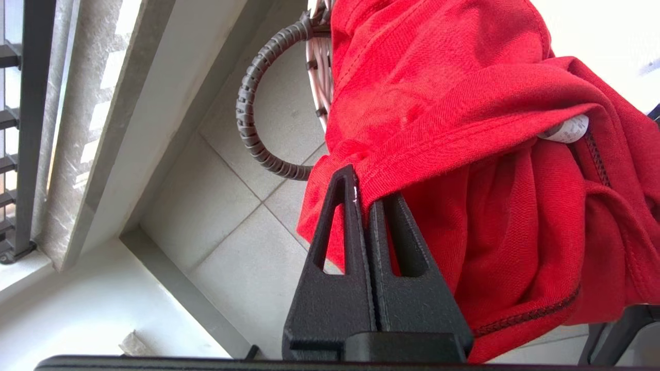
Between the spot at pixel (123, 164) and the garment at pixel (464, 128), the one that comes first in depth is the garment at pixel (464, 128).
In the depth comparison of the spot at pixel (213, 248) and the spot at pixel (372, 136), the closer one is the spot at pixel (372, 136).
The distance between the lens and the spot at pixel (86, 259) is 111.7 centimeters.
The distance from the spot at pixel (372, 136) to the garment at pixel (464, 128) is 3.9 centimeters.
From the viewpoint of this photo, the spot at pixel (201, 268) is 118.7 centimeters away.
